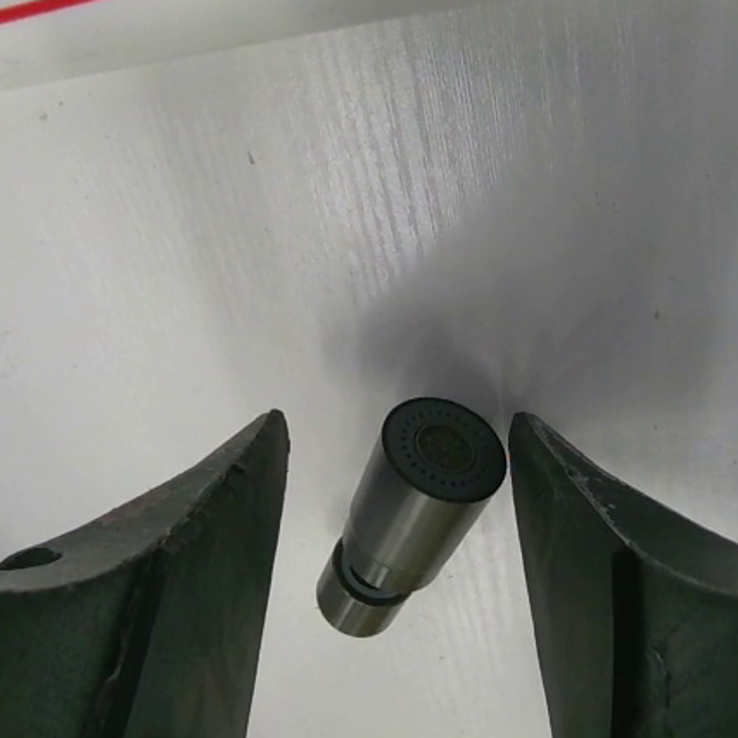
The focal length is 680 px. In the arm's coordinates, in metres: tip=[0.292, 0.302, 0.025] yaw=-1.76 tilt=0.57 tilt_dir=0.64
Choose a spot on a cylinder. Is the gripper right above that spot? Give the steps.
Cylinder: at (436, 469)
Spot straight below the gripper: (401, 427)
Offset right in the picture ≈ 0.013 m
Offset up in the picture ≈ 0.001 m
Picture right, in the arm's axes = (cos(yaw), sin(yaw)) = (cos(-1.76), sin(-1.76)) = (-0.188, -0.982)
Picture up, in the arm's axes = (-sin(yaw), cos(yaw)) = (0.982, -0.188)
Move = offset right × picture right + offset up × picture up = 0.013 × (-0.188, -0.982) + 0.001 × (0.982, -0.188) = (-0.001, -0.013) m
Target = tip + move = (0.292, 0.302) + (-0.001, -0.013) = (0.291, 0.289) m
Length of the move = √((-0.001)² + (-0.013)²) = 0.013 m
Lined up (within 0.02 m)? 0.013 < 0.02, so yes
